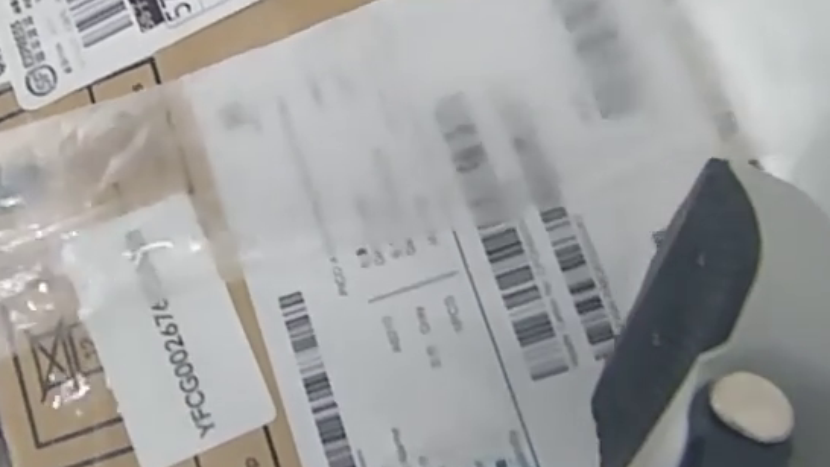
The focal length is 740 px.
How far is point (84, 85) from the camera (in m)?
0.157
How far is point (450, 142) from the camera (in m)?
0.140
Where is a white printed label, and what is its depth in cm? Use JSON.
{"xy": [180, 365], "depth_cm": 14.6}
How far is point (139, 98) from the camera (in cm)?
15.3
